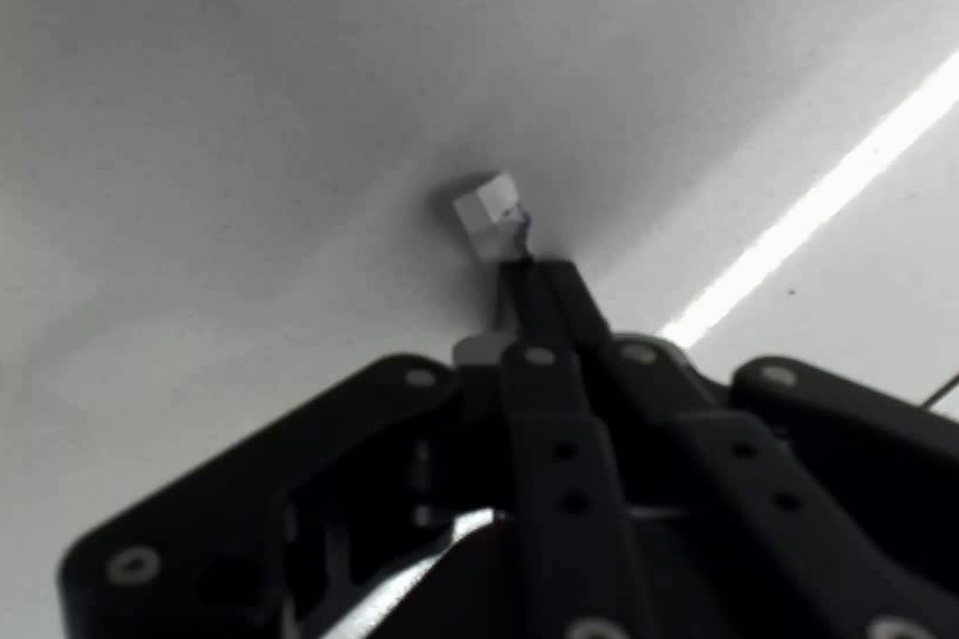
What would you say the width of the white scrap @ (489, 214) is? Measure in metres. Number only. 0.012
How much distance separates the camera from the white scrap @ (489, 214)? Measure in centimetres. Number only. 16.2
